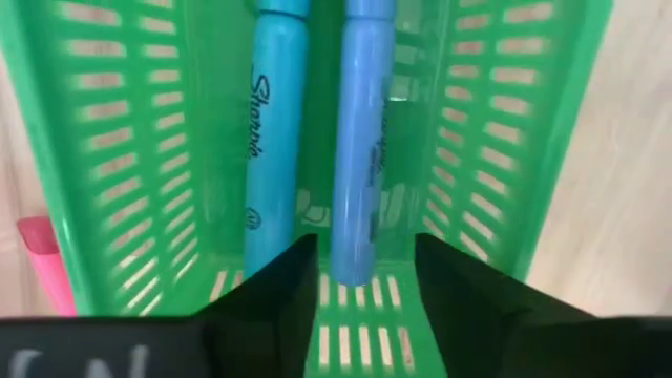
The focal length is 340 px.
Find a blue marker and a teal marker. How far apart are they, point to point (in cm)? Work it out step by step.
Blue marker: at (361, 137), depth ≈ 10.4 cm
Teal marker: at (275, 137), depth ≈ 10.2 cm
Offset across the image ≈ 2.6 cm
Depth offset = 10.4 - 10.2 = 0.2 cm
Distance = √(offset across the image² + depth offset²) = √(2.6² + 0.2²) = 2.6 cm
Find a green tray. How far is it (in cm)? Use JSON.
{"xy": [125, 158], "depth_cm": 8.9}
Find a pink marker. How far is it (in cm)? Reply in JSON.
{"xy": [43, 261], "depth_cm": 13.8}
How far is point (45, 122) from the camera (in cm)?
6.7
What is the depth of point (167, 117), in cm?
10.5
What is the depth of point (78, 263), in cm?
7.8
